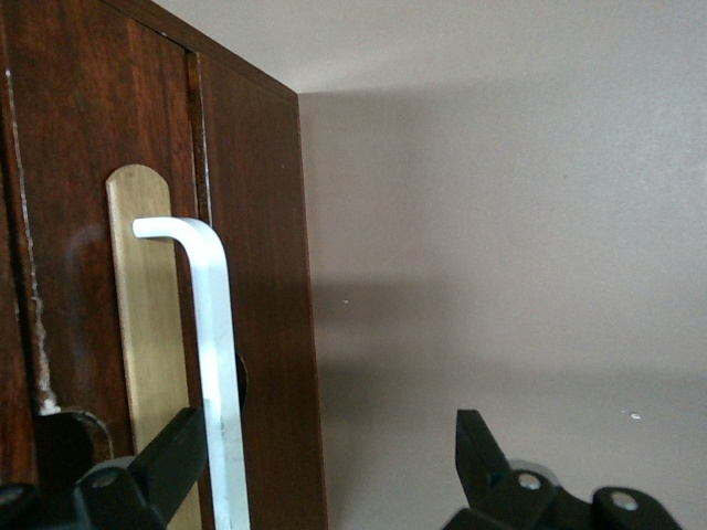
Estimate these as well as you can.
Straight-line distance, the handle at (215,332) to the brass plate at (139,309): 33 mm.
The depth at the handle at (215,332) is 152 mm.
As for the surface at (96,276) and the surface at (310,93), the farther away is the surface at (310,93).
From where the picture was taken, the surface at (546,284) is about 259 mm away.
The picture puts the brass plate at (139,309) at a depth of 159 mm.
The range from the camera to the surface at (512,336) is 268 mm.
